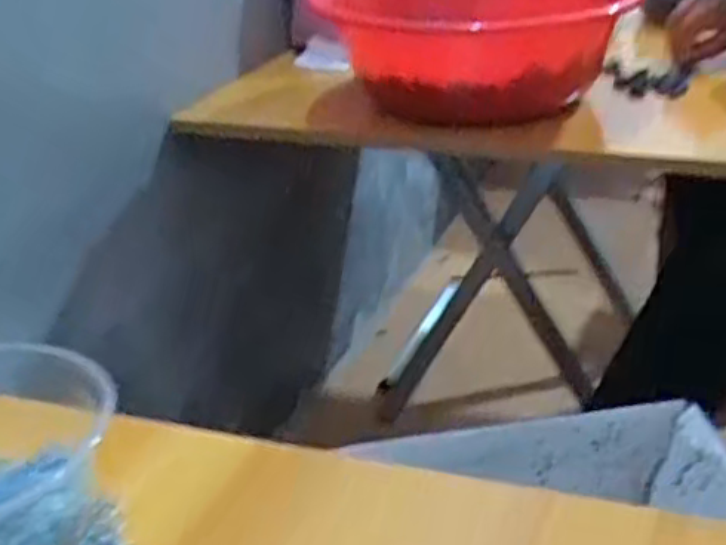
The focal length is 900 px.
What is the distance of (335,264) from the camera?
1382 mm

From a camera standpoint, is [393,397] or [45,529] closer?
[45,529]

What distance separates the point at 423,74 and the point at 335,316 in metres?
0.64

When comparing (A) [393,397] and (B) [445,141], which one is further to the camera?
(A) [393,397]

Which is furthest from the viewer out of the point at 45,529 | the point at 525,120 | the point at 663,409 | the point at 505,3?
the point at 505,3

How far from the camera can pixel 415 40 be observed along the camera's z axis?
31.87 inches

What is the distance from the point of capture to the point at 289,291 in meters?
1.37

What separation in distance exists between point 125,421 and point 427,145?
20.31 inches

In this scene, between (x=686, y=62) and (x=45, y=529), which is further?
(x=686, y=62)

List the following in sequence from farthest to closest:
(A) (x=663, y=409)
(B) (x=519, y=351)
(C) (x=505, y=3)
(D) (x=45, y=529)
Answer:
(B) (x=519, y=351) → (C) (x=505, y=3) → (A) (x=663, y=409) → (D) (x=45, y=529)

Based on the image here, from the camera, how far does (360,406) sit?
4.391 ft

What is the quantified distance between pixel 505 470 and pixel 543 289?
0.77m

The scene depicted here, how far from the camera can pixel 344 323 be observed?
1.44 m

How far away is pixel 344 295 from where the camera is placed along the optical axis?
1417mm

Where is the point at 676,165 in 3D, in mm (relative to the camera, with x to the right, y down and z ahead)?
(285, -98, 795)

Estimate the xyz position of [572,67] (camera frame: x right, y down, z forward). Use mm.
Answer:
(197, -192, 835)

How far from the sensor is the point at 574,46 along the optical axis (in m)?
0.82

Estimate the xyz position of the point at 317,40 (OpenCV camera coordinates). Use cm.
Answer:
(-5.3, -28.9, 115.9)

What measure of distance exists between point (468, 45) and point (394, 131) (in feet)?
0.50

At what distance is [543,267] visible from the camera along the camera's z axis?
1652mm

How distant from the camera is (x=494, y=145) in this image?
932mm

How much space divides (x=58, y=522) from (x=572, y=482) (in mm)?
553

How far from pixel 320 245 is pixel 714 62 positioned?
1.994 ft
